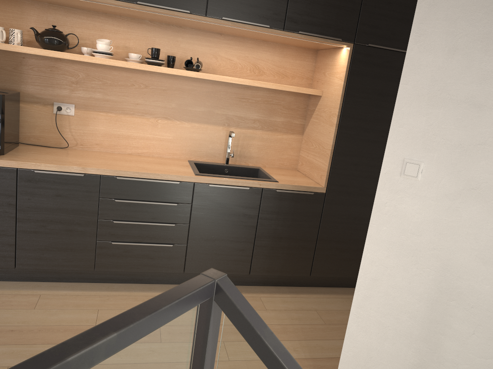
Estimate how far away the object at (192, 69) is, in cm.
322.4
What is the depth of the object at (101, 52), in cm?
301.1
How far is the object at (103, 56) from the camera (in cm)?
301.6
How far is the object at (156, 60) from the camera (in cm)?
312.2
